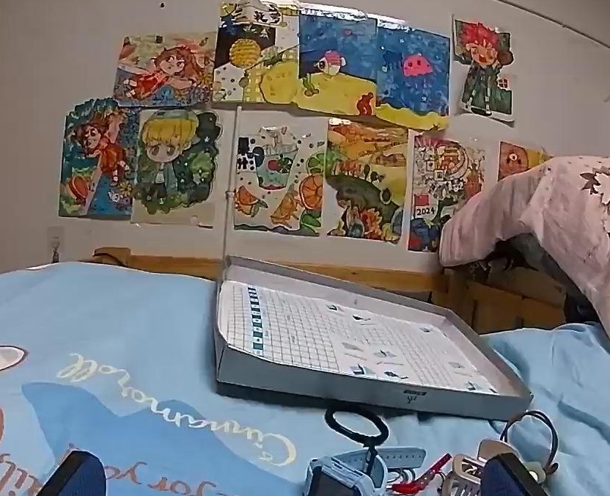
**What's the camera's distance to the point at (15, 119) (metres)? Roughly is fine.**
1.2

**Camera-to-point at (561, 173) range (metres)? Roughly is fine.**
0.8

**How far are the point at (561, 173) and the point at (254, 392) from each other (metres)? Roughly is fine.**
0.8

